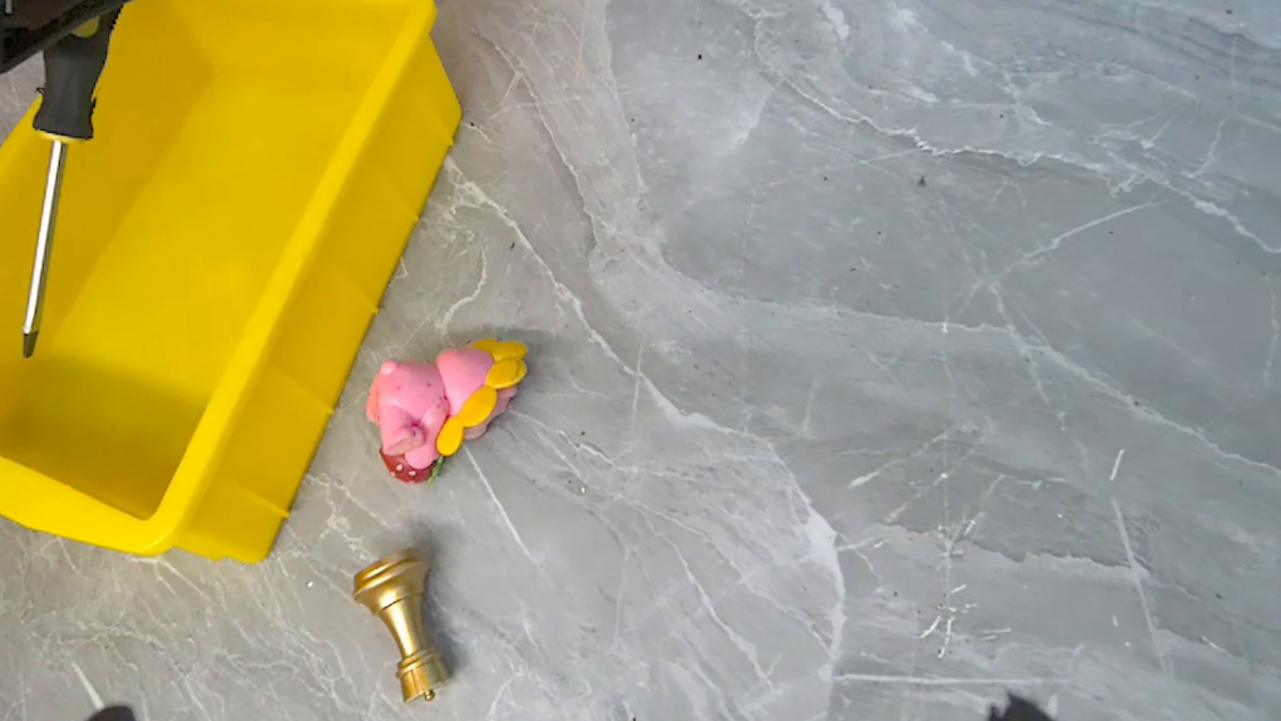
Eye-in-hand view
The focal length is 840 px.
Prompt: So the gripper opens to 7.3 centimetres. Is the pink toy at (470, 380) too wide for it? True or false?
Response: false

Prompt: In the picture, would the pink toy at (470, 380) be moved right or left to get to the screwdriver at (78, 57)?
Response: left

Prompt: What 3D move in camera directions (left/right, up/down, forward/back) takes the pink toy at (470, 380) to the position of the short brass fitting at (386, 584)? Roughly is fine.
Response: left by 3 centimetres / down by 7 centimetres / back by 2 centimetres

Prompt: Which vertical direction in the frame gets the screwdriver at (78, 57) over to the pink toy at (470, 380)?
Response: down

